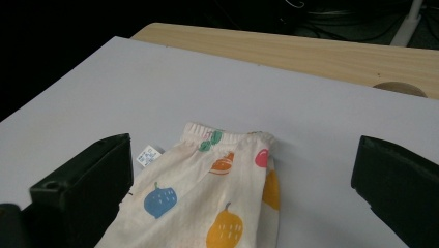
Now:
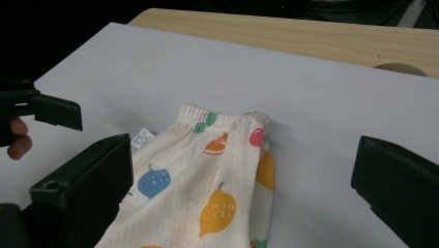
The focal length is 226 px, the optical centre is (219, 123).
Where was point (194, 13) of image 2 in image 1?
[196, 29]
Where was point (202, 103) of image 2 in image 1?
[206, 120]
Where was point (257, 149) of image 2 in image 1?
[263, 170]
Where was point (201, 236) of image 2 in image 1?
out of view
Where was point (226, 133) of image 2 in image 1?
[232, 153]
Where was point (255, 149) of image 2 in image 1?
[261, 170]
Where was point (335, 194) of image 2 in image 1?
[341, 215]
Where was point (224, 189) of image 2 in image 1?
[230, 210]
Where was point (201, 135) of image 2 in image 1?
[206, 154]
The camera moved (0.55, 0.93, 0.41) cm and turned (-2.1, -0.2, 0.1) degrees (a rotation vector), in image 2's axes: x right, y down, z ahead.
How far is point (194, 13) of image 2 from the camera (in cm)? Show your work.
Same point in image 1: (196, 29)
Lens distortion: small
Corrected for the turn = (196, 29) rotated by (2.1, 0.2, -0.1) degrees = (196, 19)
Parallax in y = 19 − 13 = 6 px, too small to triangulate
Depth by eye ≈ 46.0 cm
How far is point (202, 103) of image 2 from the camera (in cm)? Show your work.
Same point in image 1: (206, 120)
Lens distortion: small
Corrected for the turn = (206, 120) rotated by (2.1, 0.2, -0.1) degrees = (207, 112)
Parallax in y = 112 − 103 = 9 px, too small to triangulate
Depth by eye ≈ 25.6 cm
